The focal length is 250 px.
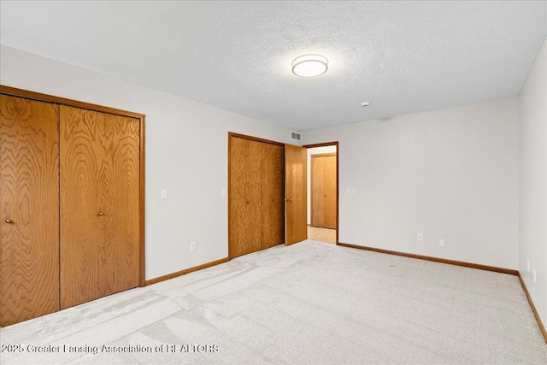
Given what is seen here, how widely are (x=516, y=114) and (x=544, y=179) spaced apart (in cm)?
192

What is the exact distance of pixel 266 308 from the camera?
2.45m

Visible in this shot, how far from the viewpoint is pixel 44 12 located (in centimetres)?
169

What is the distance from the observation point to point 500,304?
2.52 metres

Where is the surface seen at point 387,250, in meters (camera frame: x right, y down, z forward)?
(2.03, 1.22, 4.40)

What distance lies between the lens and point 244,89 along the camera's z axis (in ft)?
10.1

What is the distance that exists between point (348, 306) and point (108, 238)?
266 cm

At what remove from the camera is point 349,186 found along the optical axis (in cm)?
492

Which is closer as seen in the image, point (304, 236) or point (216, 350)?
point (216, 350)

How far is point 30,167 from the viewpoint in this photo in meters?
2.24

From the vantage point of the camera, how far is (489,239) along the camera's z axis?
3523mm

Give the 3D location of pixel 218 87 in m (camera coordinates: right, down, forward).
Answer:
(-0.67, -1.16, 3.03)

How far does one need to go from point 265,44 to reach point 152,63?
117cm

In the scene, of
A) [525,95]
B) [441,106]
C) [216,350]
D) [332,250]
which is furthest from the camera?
[332,250]

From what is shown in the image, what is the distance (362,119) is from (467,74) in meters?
1.92

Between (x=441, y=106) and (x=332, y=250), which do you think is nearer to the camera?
(x=441, y=106)

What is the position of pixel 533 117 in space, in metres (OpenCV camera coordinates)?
(2.56, -0.64, 2.44)

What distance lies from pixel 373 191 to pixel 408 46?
2.90 meters

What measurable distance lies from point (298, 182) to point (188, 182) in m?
2.56

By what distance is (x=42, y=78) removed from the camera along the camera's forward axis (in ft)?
7.54

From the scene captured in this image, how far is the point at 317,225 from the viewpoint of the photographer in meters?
7.20

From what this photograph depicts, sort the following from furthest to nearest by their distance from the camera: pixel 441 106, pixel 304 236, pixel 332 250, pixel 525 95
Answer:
pixel 304 236
pixel 332 250
pixel 441 106
pixel 525 95

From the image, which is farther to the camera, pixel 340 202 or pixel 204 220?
pixel 340 202
